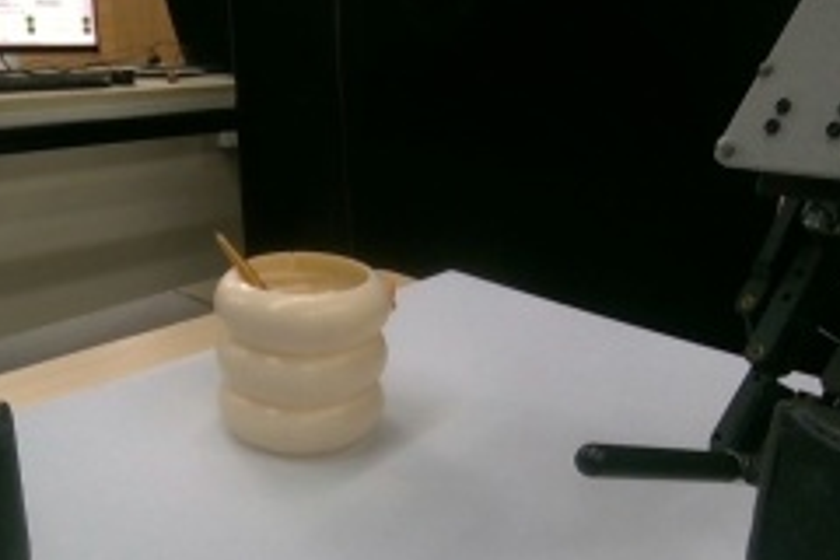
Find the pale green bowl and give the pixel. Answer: I can't tell, because I don't see any pale green bowl.
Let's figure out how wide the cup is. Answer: 9.6 cm or so.
